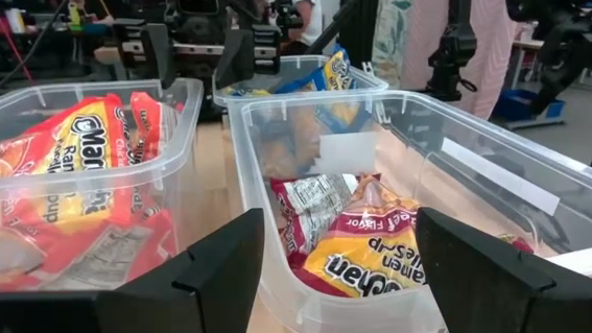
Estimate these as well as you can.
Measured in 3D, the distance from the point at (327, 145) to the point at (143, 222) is 192mm.
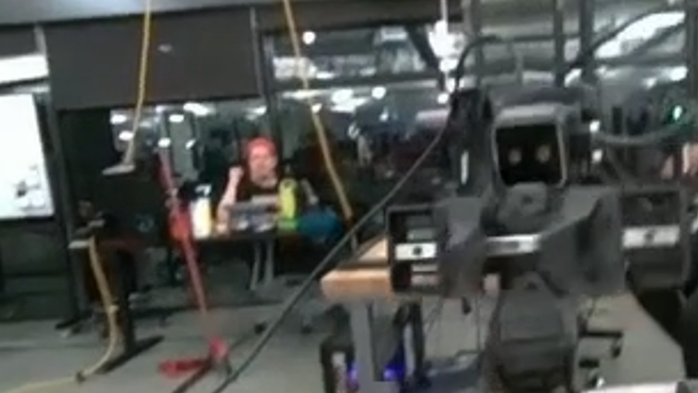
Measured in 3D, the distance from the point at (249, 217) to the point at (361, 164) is 740mm.
